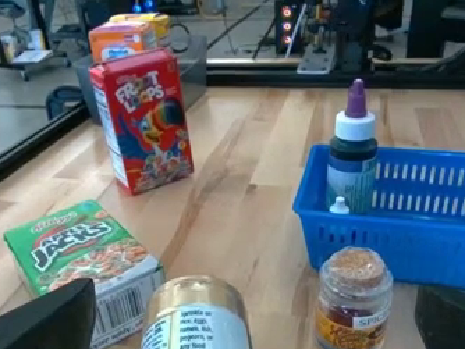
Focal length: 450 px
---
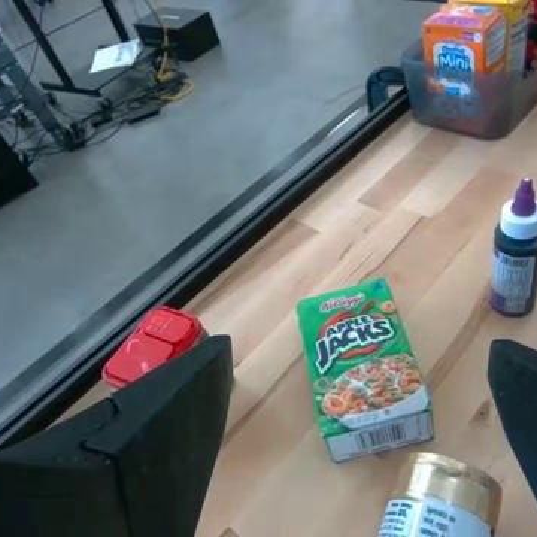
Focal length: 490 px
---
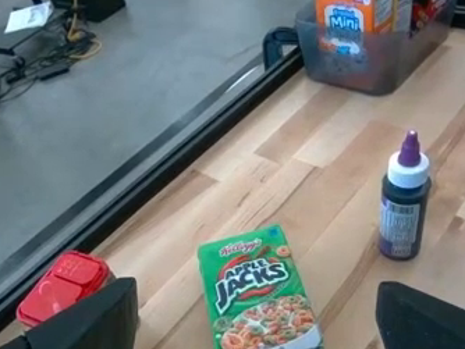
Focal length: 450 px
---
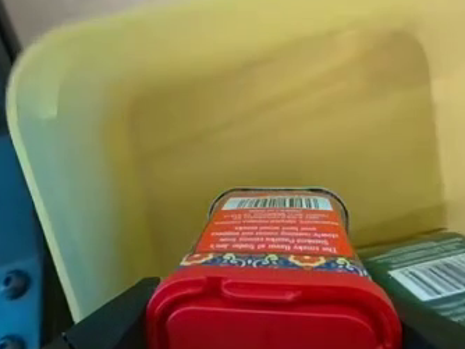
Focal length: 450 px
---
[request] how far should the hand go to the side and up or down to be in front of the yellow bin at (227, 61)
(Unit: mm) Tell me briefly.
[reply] The offset is 7mm to the left and 53mm up.
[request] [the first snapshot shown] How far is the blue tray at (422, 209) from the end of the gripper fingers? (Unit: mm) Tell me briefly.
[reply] It measures 370mm.
